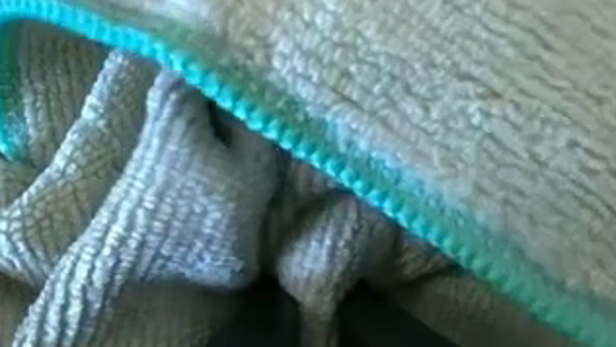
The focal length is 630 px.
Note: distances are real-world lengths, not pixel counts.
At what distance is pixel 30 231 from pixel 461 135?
2.50 inches

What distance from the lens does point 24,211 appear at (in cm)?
9.3

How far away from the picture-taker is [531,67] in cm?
8.5

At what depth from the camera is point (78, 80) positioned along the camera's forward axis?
10.1 cm

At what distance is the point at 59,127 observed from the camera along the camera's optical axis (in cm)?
10.1

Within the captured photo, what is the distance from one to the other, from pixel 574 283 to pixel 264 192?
0.043 m

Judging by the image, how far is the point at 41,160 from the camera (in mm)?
101

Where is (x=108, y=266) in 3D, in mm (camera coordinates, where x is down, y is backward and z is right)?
(13, -88, -29)

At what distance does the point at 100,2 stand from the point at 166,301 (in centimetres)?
4.4

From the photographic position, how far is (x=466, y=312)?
0.310ft

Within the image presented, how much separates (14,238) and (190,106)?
0.034 m

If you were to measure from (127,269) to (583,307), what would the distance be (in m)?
0.061

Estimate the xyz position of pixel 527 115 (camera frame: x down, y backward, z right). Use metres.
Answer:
(-0.007, -0.083, 0.028)

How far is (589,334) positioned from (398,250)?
0.027 metres

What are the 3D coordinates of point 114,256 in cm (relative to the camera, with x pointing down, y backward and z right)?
(1.2, -8.8, -2.8)

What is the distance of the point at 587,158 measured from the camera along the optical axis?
83 mm

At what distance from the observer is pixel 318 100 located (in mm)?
81

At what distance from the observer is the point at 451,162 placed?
81mm
